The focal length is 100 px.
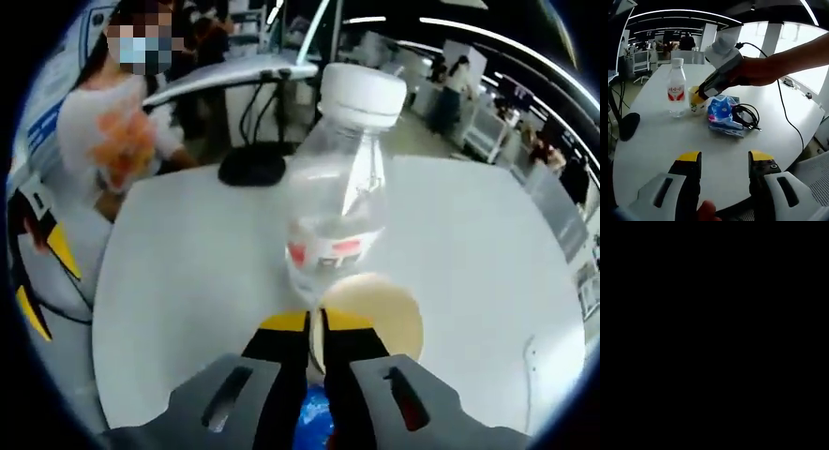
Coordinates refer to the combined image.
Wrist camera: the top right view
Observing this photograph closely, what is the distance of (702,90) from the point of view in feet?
0.781

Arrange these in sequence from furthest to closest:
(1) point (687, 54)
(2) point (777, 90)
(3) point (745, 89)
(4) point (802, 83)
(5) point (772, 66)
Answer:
1. (4) point (802, 83)
2. (1) point (687, 54)
3. (2) point (777, 90)
4. (3) point (745, 89)
5. (5) point (772, 66)

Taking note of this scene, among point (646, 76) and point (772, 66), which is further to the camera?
point (646, 76)

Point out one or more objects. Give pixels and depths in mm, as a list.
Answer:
- white table (658, 142): 199 mm

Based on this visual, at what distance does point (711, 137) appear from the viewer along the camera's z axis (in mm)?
253

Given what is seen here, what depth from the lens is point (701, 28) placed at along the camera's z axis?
4.308 meters

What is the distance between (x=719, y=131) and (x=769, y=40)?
3608 mm

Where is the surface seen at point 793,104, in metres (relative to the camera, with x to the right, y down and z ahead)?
(0.605, -0.050, 0.613)

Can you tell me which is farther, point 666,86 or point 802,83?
point 802,83

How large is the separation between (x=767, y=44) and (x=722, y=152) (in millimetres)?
3629

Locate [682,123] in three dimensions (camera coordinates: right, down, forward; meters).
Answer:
(-0.106, 0.039, 0.273)

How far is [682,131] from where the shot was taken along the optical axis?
0.815ft

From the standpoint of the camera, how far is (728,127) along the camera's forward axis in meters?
0.270

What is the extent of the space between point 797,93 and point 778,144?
1.258 meters

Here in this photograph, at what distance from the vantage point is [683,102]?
26.7 centimetres

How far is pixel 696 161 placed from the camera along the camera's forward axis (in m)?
0.087

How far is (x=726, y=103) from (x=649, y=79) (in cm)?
54.7

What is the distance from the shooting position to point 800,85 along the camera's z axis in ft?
5.793
